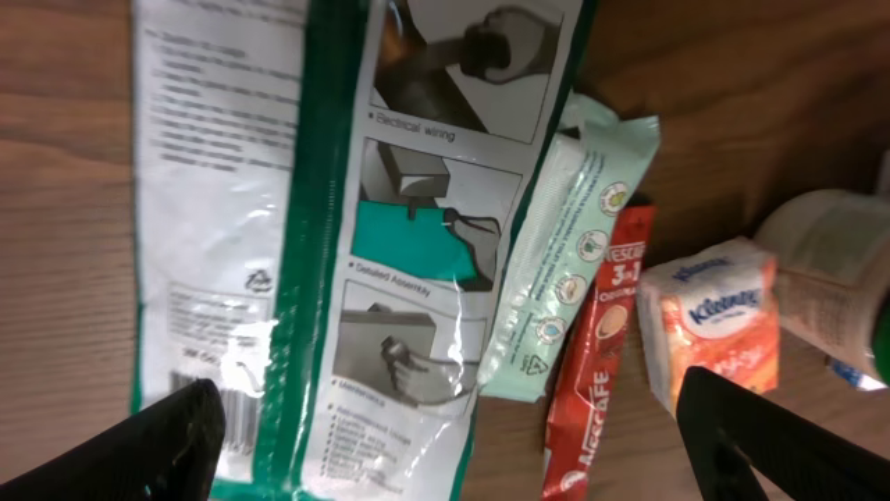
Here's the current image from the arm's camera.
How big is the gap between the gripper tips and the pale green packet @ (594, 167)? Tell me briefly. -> Around 10.4 centimetres, I'd say.
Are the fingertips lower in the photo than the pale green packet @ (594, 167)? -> Yes.
